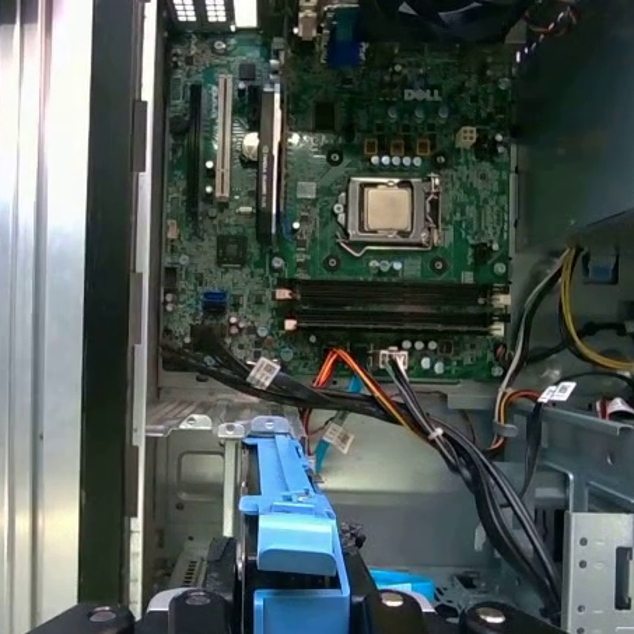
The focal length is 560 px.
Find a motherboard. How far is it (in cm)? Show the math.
Position in the image: (337, 167)
Edge pixels: (166, 189), (510, 201)
Apparent size = sqrt((510 - 166)^2 + (201 - 189)^2) = 344 px
Physical size: about 24.4 cm
Distance from the camera = focal length * physical size / apparent size = 560 * 24.4 / 344 = 39.7 cm
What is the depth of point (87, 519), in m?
0.24
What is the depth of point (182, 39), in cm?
39.4
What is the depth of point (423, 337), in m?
0.39
